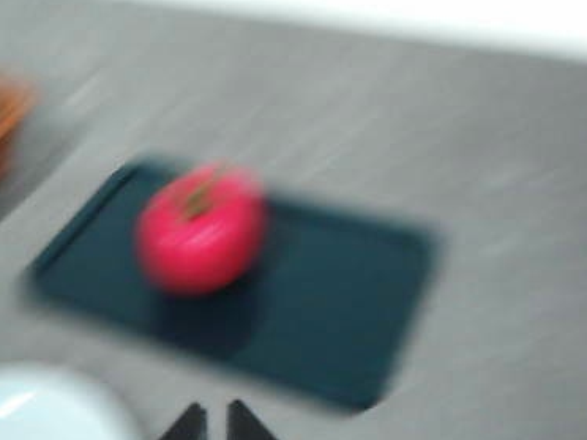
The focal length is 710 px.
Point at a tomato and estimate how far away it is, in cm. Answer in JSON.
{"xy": [202, 226], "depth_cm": 44.7}
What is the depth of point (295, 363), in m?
0.439
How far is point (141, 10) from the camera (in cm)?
80.1
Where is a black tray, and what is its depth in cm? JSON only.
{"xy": [317, 319], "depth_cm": 46.3}
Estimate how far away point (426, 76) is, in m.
0.662
